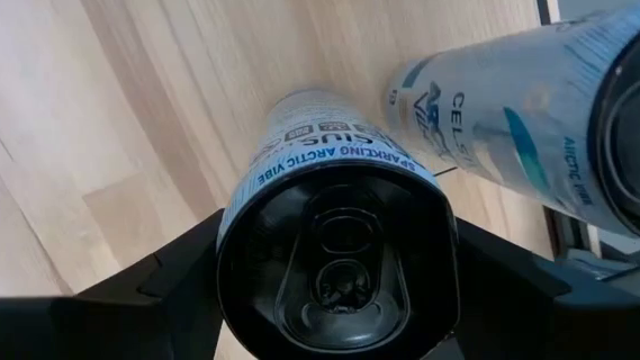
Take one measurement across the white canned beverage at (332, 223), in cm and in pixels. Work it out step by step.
Real size ~ 5.0 cm
Opposite edges: (222, 223), (453, 223)
Size in pixels = 453 - 222 = 231 px
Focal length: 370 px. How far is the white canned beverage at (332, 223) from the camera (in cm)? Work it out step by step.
Distance from the camera = focal length * real size / size in pixels = 370 * 5.0 / 231 = 8.0 cm
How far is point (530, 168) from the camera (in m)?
0.10
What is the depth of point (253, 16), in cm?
20.9
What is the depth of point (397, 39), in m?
0.22
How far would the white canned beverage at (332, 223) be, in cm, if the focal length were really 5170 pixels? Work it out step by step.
Distance from the camera = focal length * real size / size in pixels = 5170 * 5.0 / 231 = 111.9 cm
